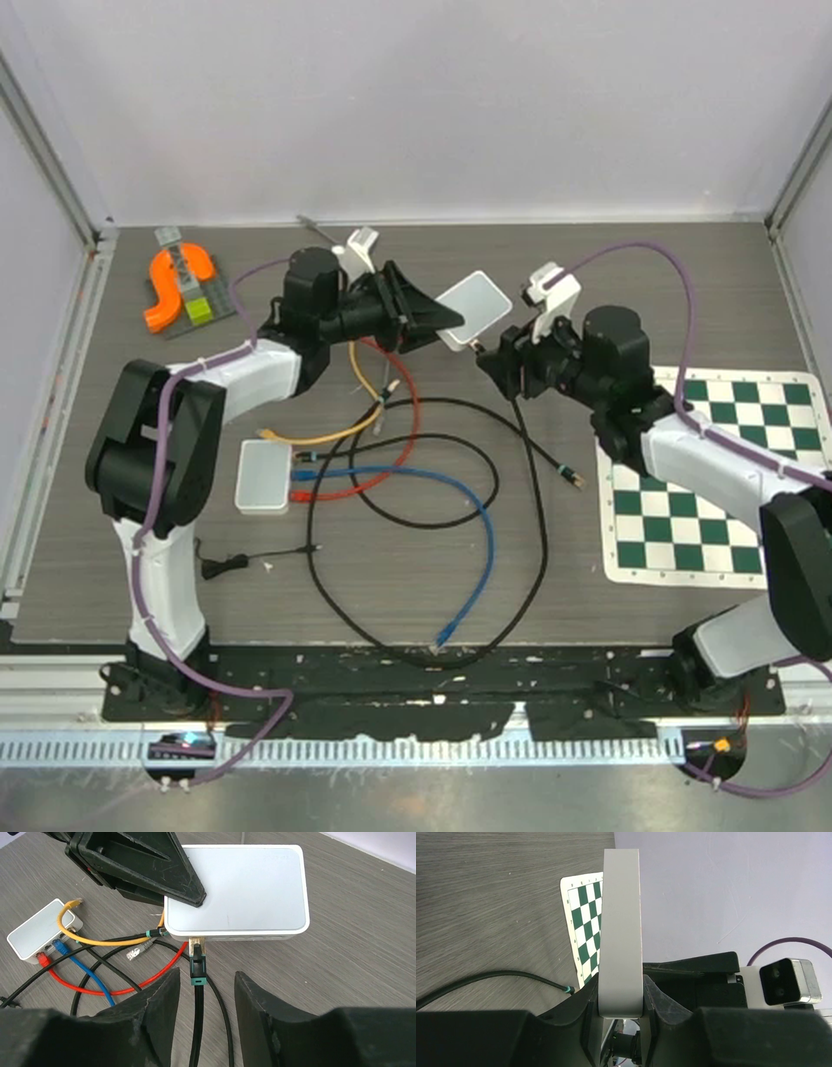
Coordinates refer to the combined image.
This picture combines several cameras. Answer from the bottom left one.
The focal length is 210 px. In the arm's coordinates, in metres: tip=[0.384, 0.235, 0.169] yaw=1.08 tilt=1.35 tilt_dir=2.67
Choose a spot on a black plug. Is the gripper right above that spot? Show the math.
Black plug: pixel (196, 964)
Spot straight below the gripper: (204, 974)
Gap right in the image ~ -0.005 m
Gap up in the image ~ 0.007 m
Image right, in the arm's axes = (cos(yaw), sin(yaw)) = (cos(1.08), sin(1.08)) = (0.471, 0.882)
Image up, in the arm's axes = (-sin(yaw), cos(yaw)) = (-0.882, 0.471)
Move = gap right * image right + gap up * image up = -0.005 * (0.471, 0.882) + 0.007 * (-0.882, 0.471) = (-0.009, -0.001) m
Goal = tip + move = (0.384, 0.235) + (-0.009, -0.001) = (0.375, 0.234) m
Length of the move = sqrt((-0.009)**2 + (-0.001)**2) = 0.009 m
Lined up (within 0.02 m)? 0.009 < 0.02, so yes
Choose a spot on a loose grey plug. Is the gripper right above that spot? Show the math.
Loose grey plug: pixel (137, 952)
Spot straight below the gripper: (204, 974)
Gap right in the image ~ -0.121 m
Gap up in the image ~ 0.092 m
Image right, in the arm's axes = (cos(yaw), sin(yaw)) = (cos(1.08), sin(1.08)) = (0.471, 0.882)
Image up, in the arm's axes = (-sin(yaw), cos(yaw)) = (-0.882, 0.471)
Move = gap right * image right + gap up * image up = -0.121 * (0.471, 0.882) + 0.092 * (-0.882, 0.471) = (-0.138, -0.063) m
Goal = tip + move = (0.384, 0.235) + (-0.138, -0.063) = (0.246, 0.172) m
Length of the move = sqrt((-0.138)**2 + (-0.063)**2) = 0.152 m
Lined up (within 0.02 m)? 0.152 >= 0.02, so no
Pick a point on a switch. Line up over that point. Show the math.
Switch: pixel (235, 885)
Spot straight below the gripper: (204, 974)
Gap right in the image ~ 0.025 m
Gap up in the image ~ 0.060 m
Image right, in the arm's axes = (cos(yaw), sin(yaw)) = (cos(1.08), sin(1.08)) = (0.471, 0.882)
Image up, in the arm's axes = (-sin(yaw), cos(yaw)) = (-0.882, 0.471)
Move = gap right * image right + gap up * image up = 0.025 * (0.471, 0.882) + 0.060 * (-0.882, 0.471) = (-0.041, 0.050) m
Goal = tip + move = (0.384, 0.235) + (-0.041, 0.050) = (0.343, 0.285) m
Length of the move = sqrt((-0.041)**2 + 0.050**2) = 0.065 m
Already lined up (within 0.02 m)? 0.065 >= 0.02, so no
